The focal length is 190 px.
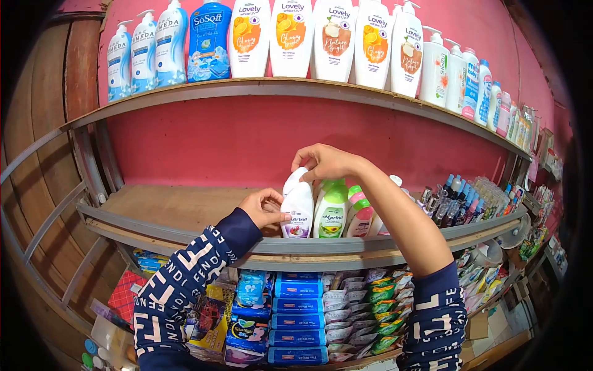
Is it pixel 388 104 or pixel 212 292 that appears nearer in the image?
pixel 388 104

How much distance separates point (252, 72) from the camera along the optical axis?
12.36 inches

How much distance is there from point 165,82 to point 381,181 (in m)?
0.47

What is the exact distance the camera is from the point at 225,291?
0.68 m

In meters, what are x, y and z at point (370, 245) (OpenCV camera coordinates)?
(0.178, 0.131, 0.370)

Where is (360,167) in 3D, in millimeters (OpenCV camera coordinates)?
(110, -28, 276)

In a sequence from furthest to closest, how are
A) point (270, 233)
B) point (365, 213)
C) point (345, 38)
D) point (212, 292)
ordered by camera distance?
point (212, 292)
point (270, 233)
point (365, 213)
point (345, 38)

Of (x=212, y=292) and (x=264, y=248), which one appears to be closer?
(x=264, y=248)

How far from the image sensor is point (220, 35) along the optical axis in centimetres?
28.7

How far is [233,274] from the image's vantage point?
0.73 m

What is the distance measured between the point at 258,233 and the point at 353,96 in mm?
305

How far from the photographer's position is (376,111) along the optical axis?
1.712 ft

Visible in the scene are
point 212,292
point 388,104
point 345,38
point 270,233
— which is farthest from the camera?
point 212,292

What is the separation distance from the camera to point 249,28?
0.26 m

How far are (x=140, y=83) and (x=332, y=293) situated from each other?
90.8 centimetres

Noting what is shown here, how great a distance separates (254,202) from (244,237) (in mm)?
71

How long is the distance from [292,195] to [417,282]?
26.8cm

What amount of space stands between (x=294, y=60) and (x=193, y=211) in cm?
48.6

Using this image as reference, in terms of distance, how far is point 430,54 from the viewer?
25.0 centimetres

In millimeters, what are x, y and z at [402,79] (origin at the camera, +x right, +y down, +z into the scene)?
(237, -221, 297)

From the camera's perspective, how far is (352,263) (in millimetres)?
390

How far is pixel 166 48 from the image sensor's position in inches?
10.58

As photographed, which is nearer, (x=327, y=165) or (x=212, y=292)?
(x=327, y=165)
